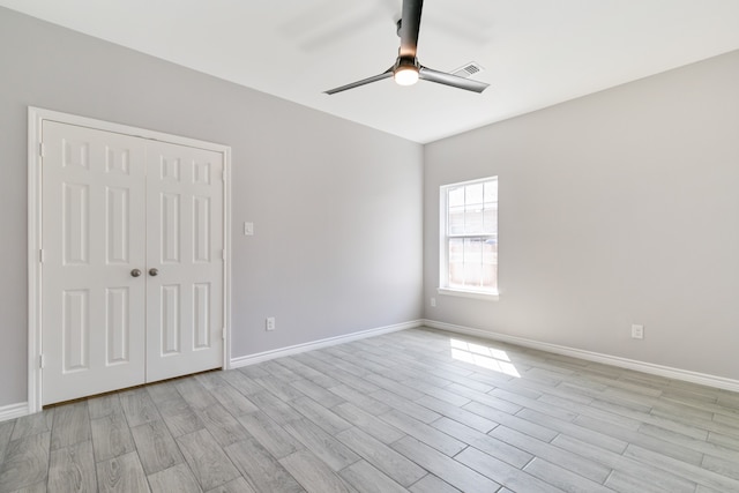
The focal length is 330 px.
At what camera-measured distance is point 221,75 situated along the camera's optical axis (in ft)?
10.0

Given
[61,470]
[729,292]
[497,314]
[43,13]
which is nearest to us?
[61,470]

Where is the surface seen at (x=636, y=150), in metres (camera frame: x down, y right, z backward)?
(-0.90, 2.50, -3.12)

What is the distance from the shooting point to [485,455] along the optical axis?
186 centimetres

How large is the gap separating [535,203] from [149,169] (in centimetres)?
386

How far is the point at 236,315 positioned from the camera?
10.5 feet

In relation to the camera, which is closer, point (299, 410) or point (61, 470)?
point (61, 470)

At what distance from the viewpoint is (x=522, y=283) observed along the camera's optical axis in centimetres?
392

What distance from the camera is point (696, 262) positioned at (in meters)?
2.82

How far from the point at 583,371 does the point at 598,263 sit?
106 cm

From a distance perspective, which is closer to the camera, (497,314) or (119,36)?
(119,36)

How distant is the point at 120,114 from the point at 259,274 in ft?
5.67

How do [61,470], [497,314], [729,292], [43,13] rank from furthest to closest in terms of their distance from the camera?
[497,314] → [729,292] → [43,13] → [61,470]

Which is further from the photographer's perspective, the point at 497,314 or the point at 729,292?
the point at 497,314

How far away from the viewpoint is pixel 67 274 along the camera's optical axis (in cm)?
243

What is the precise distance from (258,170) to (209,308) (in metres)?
1.41

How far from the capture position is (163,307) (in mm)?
2828

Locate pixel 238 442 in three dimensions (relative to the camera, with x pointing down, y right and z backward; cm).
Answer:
(116, -78, -198)

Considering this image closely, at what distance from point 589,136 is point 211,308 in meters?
4.08

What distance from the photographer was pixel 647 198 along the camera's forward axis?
10.0 feet

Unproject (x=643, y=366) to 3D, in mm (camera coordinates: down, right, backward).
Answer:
(1109, 2532, -3074)

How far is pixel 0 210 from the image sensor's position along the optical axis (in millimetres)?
2205

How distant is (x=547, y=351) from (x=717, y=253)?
5.58ft
